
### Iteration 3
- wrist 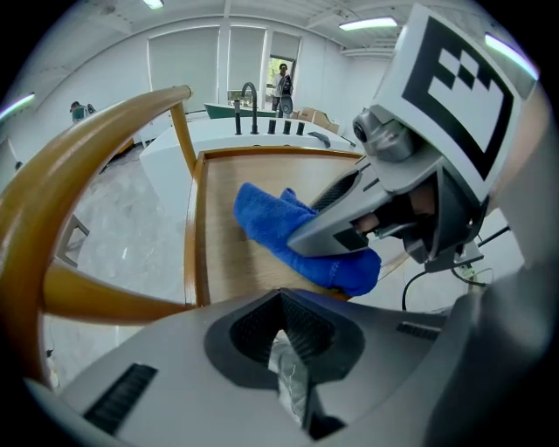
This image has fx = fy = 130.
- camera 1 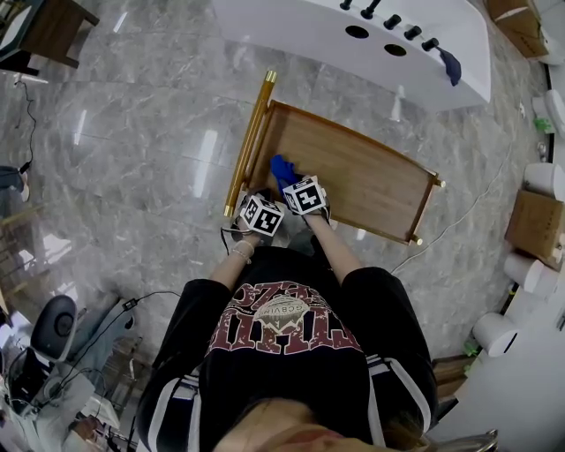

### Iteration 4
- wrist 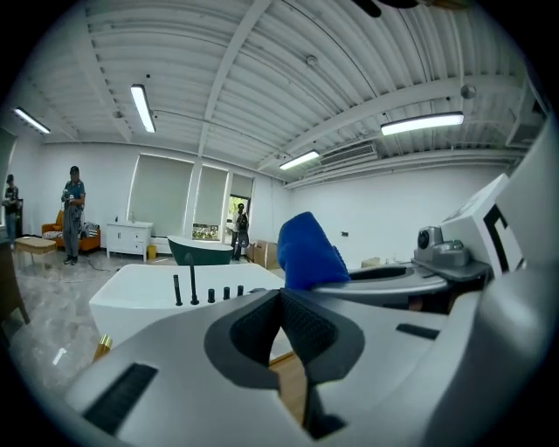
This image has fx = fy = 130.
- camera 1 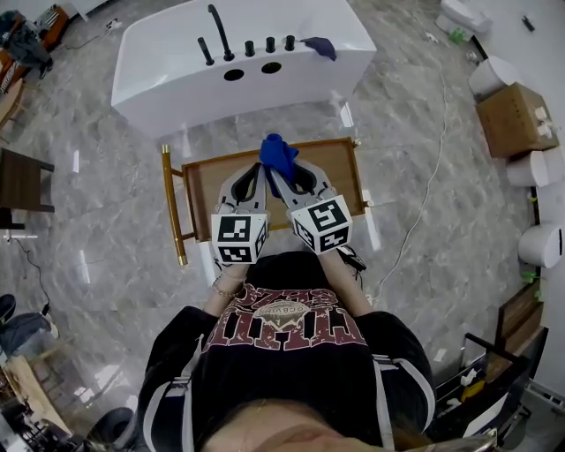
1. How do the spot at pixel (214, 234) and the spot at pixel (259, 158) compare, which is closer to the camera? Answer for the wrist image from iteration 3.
The spot at pixel (214, 234).
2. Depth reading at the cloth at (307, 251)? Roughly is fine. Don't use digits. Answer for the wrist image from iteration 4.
Eleven centimetres.
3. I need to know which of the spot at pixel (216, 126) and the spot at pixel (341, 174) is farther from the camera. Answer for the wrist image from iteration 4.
The spot at pixel (341, 174).
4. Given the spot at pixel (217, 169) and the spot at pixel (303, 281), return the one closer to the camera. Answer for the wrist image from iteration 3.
The spot at pixel (303, 281).
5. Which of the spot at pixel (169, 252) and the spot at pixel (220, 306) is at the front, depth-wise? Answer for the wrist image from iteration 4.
The spot at pixel (220, 306).
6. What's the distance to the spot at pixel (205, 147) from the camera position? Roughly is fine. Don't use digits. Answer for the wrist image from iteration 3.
Sixty-one centimetres.
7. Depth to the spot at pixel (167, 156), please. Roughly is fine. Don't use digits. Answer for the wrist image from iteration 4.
Two hundred forty-eight centimetres.
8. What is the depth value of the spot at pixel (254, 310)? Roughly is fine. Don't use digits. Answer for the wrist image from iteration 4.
Seven centimetres.
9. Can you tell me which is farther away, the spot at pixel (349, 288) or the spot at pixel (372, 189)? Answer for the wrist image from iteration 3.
The spot at pixel (349, 288).
